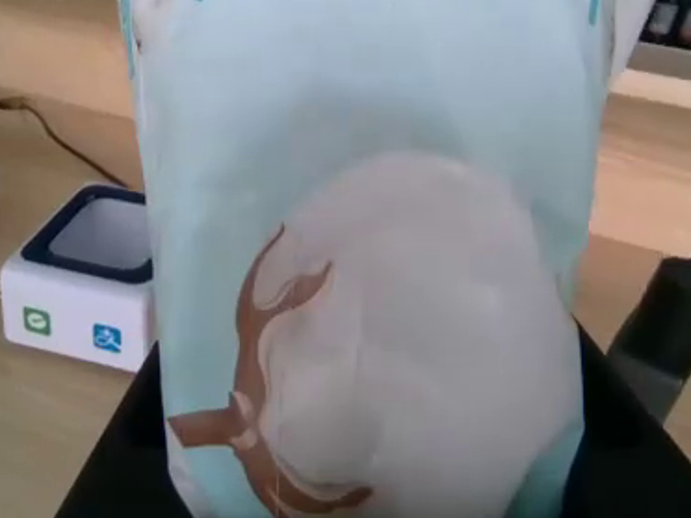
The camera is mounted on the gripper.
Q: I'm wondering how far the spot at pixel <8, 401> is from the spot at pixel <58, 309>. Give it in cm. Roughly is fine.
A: approximately 7 cm
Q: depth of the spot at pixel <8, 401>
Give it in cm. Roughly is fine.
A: approximately 36 cm
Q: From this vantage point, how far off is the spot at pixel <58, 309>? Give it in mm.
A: approximately 348 mm
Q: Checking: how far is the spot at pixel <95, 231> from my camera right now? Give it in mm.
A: approximately 386 mm
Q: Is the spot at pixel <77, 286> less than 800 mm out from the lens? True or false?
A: true
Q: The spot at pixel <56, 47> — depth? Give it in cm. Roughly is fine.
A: approximately 65 cm
